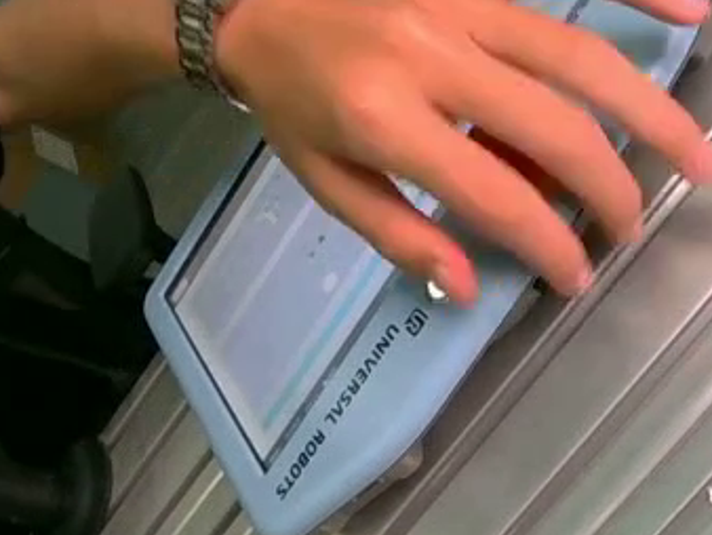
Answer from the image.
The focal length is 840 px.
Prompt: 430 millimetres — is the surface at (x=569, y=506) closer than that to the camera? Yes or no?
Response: yes

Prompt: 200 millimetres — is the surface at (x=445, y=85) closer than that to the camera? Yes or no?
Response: yes

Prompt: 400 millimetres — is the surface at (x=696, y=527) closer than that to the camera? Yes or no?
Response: yes

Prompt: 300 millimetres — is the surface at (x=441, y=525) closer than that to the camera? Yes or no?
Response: yes

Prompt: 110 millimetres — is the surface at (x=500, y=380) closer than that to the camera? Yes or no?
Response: no

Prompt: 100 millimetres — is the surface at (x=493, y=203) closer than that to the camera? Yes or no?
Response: no

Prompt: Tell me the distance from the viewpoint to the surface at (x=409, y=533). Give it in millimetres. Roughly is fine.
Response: around 234 millimetres

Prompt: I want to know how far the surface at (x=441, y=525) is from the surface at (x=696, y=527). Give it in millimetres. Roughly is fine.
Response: around 69 millimetres

